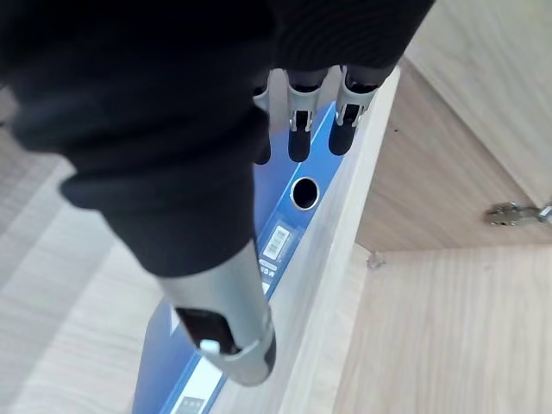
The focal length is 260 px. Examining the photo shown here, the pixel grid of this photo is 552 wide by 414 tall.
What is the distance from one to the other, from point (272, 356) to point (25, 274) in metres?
0.459

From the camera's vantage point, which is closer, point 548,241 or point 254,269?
point 254,269

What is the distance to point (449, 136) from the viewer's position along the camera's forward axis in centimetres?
30.2

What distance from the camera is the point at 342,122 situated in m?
0.156

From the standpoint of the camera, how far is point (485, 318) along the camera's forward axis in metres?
0.407

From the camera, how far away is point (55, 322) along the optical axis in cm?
38.3

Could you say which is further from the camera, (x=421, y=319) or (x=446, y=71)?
(x=421, y=319)

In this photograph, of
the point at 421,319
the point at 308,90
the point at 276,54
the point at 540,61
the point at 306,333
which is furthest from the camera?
the point at 421,319

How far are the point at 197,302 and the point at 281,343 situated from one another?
0.439ft

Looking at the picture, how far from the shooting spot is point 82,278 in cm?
40.7

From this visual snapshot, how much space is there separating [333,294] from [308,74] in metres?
0.140

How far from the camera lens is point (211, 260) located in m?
0.057

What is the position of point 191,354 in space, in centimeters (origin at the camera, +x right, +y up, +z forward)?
(-5.7, -10.2, 19.6)

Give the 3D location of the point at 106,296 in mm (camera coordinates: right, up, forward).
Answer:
(-254, -125, 416)

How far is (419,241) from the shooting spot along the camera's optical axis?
50.9cm

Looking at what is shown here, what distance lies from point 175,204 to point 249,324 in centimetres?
4.0

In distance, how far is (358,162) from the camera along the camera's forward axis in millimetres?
207

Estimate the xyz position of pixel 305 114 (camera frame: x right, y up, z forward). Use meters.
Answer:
(0.024, 0.063, 0.161)

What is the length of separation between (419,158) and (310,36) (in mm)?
338

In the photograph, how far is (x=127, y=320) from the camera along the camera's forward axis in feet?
1.386

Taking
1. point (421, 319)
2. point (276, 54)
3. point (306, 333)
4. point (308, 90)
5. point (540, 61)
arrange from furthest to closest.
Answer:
point (421, 319) > point (540, 61) > point (306, 333) > point (308, 90) > point (276, 54)

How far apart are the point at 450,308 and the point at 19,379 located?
672 mm

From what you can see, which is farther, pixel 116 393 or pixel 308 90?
pixel 116 393
